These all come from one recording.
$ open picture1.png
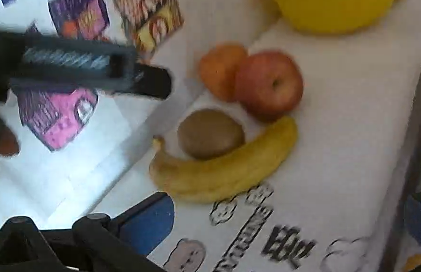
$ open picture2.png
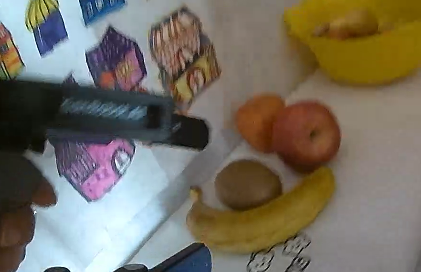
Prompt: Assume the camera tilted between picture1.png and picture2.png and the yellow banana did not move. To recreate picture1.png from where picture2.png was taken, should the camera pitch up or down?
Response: down

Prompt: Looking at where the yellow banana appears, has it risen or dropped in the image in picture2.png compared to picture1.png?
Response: dropped

